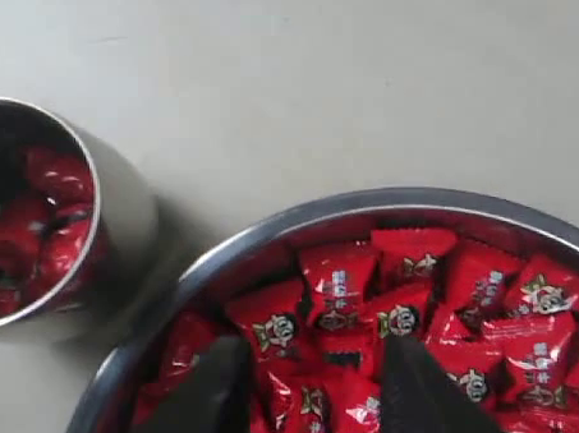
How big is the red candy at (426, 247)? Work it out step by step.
Real span ≈ 2.7 cm
Edge pixels: (382, 258), (456, 241)
Span in the image = √((456 − 382)² + (258 − 241)²) = 76 px
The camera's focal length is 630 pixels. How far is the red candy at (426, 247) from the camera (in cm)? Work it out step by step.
Distance = focal length × real span ÷ span in the image = 630 × 2.7 ÷ 76 = 22.4 cm
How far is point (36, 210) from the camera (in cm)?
20.6
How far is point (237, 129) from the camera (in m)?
0.255
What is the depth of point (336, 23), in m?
0.263
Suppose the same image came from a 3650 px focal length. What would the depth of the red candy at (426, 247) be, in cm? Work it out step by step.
Distance = focal length × real span ÷ span in the image = 3650 × 2.7 ÷ 76 = 129.7 cm
